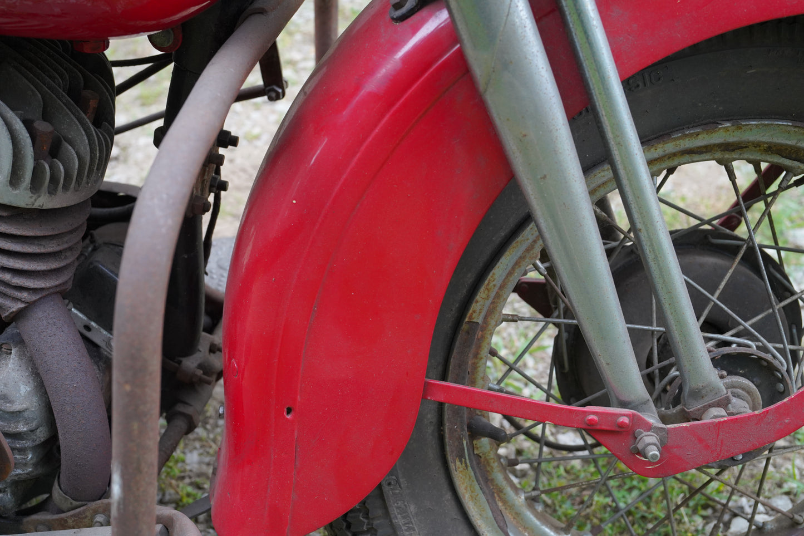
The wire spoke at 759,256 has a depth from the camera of 95.1 cm.
